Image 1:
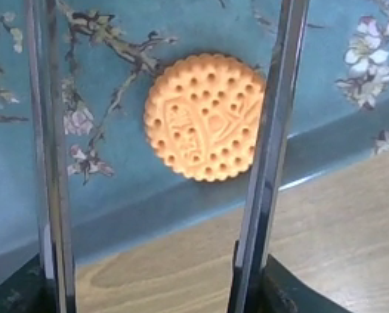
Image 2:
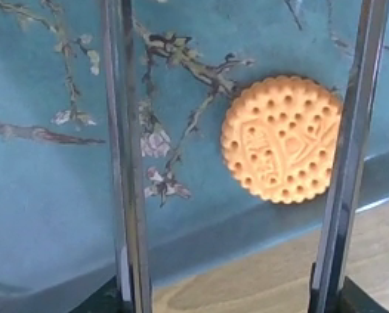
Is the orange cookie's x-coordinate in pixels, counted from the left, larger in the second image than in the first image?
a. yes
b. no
a
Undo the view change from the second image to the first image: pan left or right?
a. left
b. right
a
